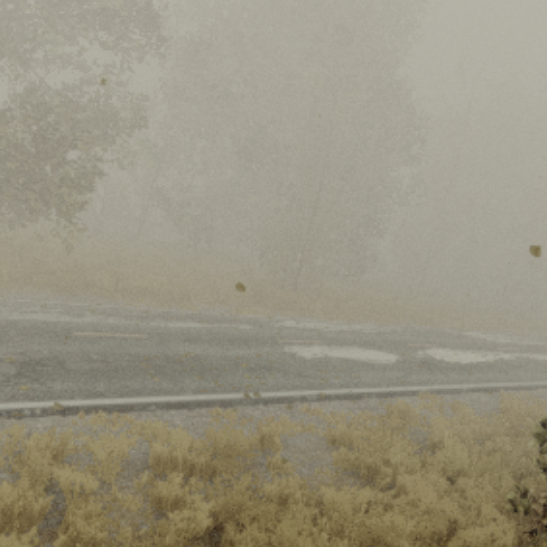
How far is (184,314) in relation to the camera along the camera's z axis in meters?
18.0

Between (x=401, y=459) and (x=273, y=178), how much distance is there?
21848 mm

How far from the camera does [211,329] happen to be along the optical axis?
16.2 m

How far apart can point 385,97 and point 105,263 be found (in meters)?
16.7

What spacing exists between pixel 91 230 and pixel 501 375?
25.3m

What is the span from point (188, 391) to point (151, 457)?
3.07m

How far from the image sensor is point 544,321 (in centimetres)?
3332

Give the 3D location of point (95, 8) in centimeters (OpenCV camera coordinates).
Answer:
(-468, -719, 1995)

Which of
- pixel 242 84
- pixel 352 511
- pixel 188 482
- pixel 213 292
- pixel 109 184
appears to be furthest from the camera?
pixel 109 184

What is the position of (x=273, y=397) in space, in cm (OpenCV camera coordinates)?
(4, 236, 1161)

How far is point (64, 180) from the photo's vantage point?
1937cm

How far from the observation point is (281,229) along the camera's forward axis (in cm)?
2822

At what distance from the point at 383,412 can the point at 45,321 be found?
7.27 m

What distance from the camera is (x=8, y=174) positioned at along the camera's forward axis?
18913 mm

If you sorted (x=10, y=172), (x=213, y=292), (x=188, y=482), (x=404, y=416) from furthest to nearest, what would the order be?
1. (x=213, y=292)
2. (x=10, y=172)
3. (x=404, y=416)
4. (x=188, y=482)

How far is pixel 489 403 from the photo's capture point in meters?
14.5

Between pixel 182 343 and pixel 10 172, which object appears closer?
pixel 182 343

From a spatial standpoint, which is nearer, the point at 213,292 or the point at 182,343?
the point at 182,343

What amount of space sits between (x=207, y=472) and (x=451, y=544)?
3.31 m

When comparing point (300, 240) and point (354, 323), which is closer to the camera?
point (354, 323)
